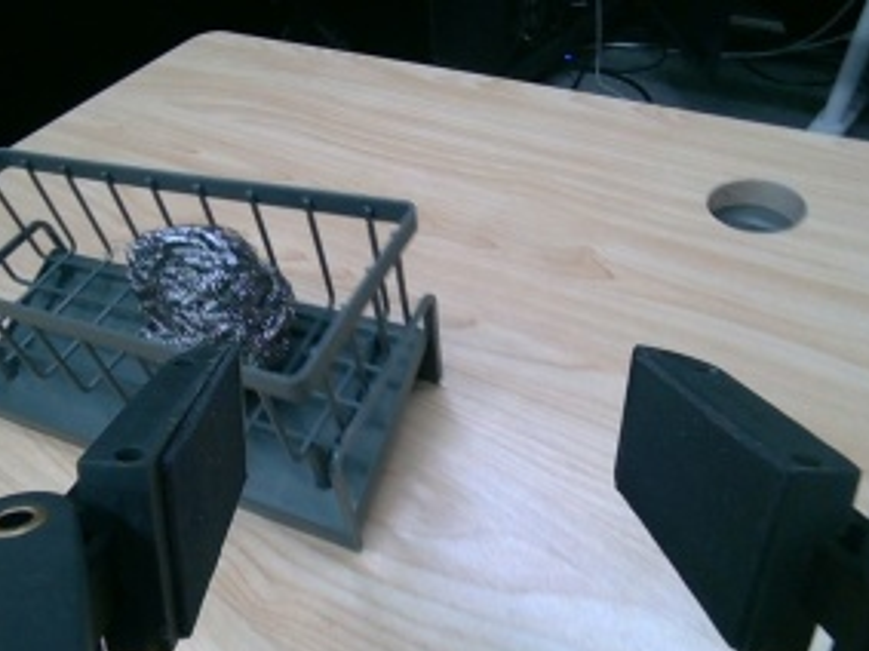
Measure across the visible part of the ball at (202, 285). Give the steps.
True size ≈ 6.4 cm
Endpoints: (127, 268), (295, 307)
Apparent size = √((295 − 127)² + (307 − 268)²) = 172 px
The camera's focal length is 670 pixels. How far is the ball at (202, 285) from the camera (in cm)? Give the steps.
Distance = focal length × true size ÷ apparent size = 670 × 6.4 ÷ 172 = 24.9 cm
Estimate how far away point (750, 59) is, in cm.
171.1
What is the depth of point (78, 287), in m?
0.34
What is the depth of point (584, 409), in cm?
29.8
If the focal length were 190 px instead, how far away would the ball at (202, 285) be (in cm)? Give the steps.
Distance = focal length × true size ÷ apparent size = 190 × 6.4 ÷ 172 = 7.1 cm
